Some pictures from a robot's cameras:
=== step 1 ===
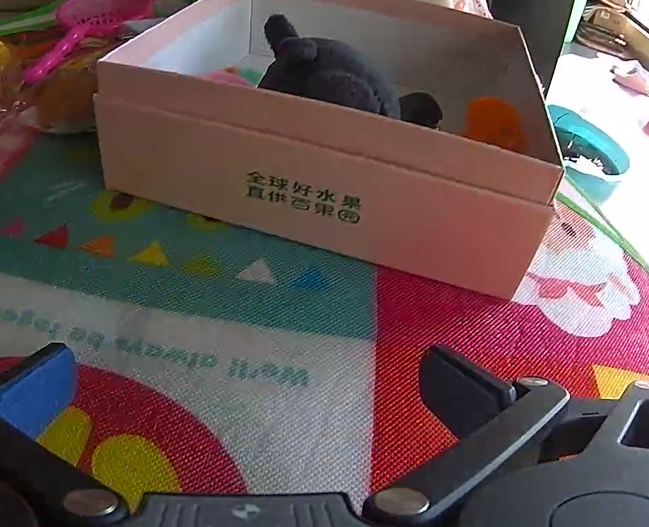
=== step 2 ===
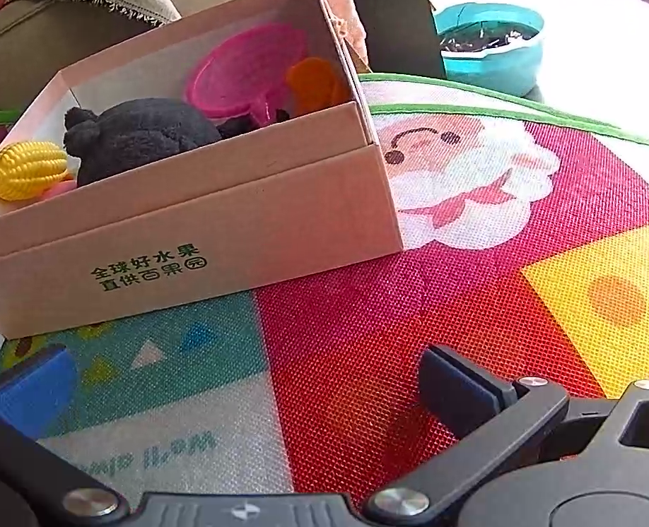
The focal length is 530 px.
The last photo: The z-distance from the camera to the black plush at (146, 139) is 7.8 in.
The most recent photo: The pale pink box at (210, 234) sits 7.5 in from the camera.
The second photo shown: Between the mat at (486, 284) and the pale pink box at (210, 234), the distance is 4.0 in.
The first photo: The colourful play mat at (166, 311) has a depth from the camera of 7.5 in.
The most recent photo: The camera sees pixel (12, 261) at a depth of 7.5 in.
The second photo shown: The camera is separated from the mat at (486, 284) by 7.1 in.
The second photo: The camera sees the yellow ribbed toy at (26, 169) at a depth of 9.1 in.
